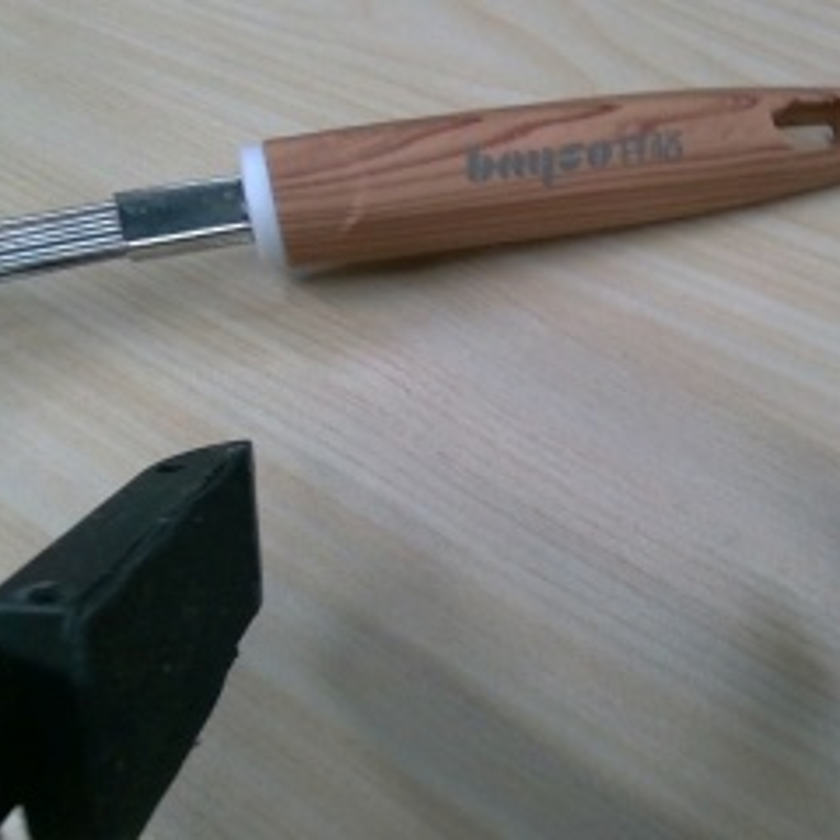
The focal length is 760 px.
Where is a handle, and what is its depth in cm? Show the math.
Location: (411, 187)
Edge pixels: (564, 103), (581, 231)
Apparent span = sqrt((581 - 564)^2 + (231 - 103)^2) = 129 px
Physical span: about 2.2 cm
Distance from the camera = focal length * physical span / apparent span = 760 * 2.2 / 129 = 13.0 cm
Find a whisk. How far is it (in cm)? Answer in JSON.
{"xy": [477, 180], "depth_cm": 12.7}
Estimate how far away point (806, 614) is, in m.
0.110
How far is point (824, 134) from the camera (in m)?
0.153
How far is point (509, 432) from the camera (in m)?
0.124
